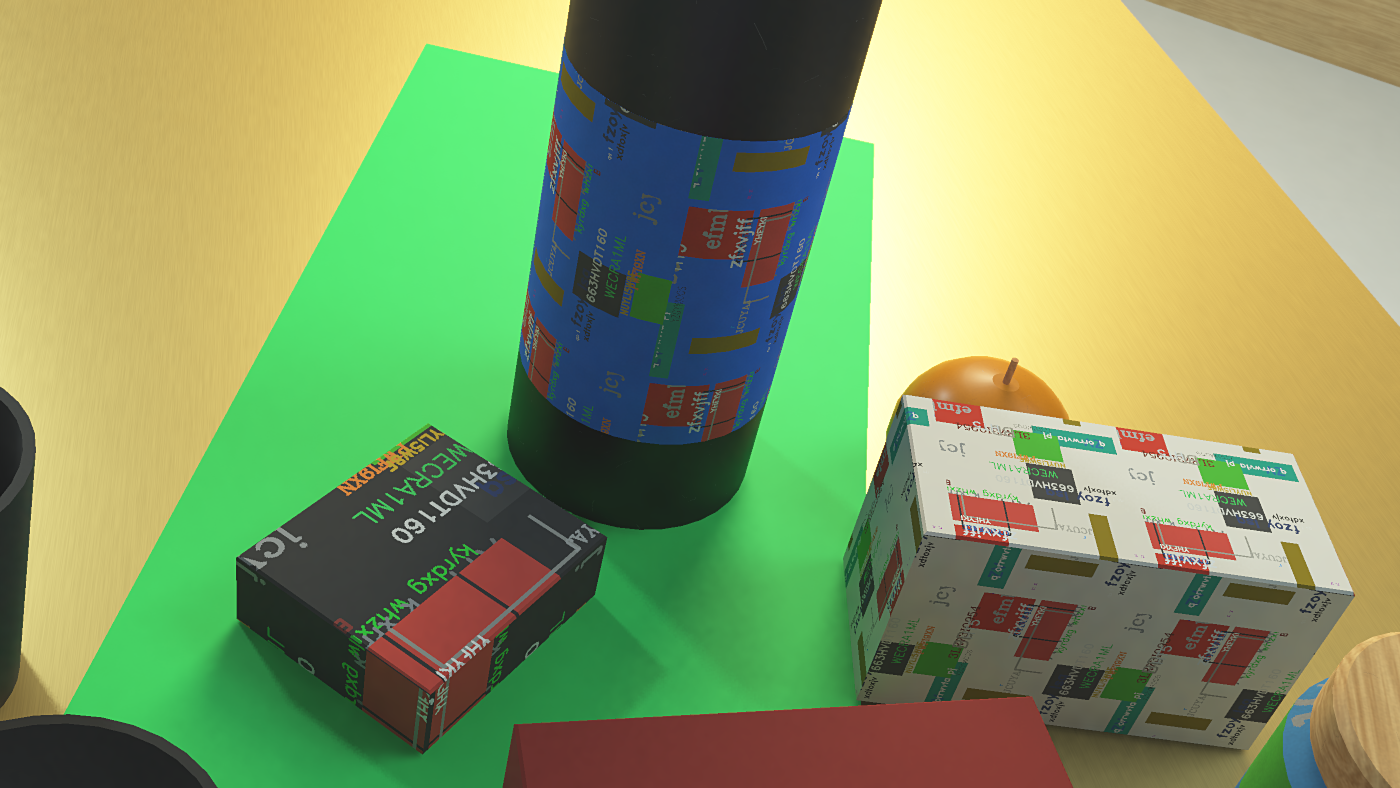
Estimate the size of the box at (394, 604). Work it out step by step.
Physical size ~ 8.7 cm
Endpoints: (333, 688), (495, 466)
Size in the image = sqrt((495 - 333)**2 + (688 - 466)**2) = 275 px
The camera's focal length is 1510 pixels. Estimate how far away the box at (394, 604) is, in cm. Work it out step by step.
Depth = focal length * physical size / size in the image = 1510 * 8.7 / 275 = 47.8 cm
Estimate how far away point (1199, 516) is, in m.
0.46
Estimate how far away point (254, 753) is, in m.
0.42
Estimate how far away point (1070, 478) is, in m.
0.46
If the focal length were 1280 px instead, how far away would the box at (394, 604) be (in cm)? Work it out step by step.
Depth = focal length * physical size / size in the image = 1280 * 8.7 / 275 = 40.5 cm
